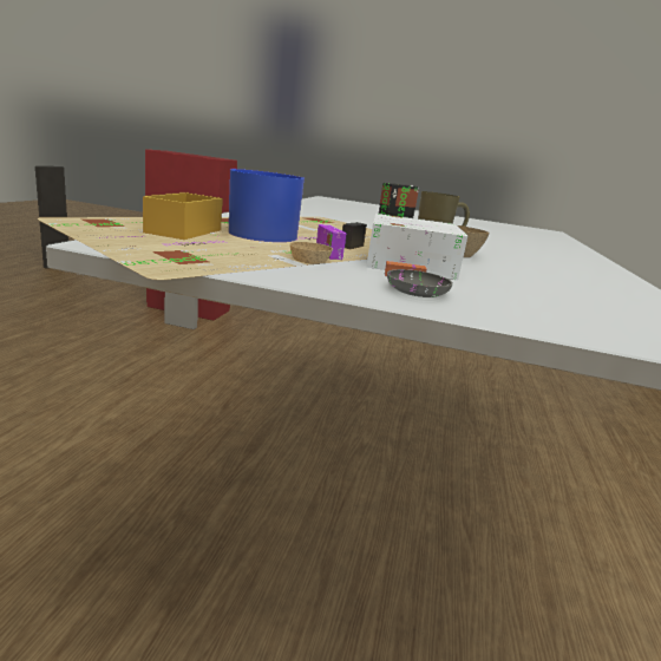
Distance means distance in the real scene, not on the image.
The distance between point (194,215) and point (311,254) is 20.7 cm.
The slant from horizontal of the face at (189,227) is 90 degrees.
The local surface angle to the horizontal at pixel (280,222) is 88 degrees.
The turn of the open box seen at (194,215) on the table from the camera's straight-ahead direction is 11 degrees.
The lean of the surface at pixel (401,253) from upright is 0 degrees.
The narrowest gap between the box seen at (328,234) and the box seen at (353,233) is 4.4 cm.
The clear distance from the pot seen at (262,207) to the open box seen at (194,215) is 1.2 cm.
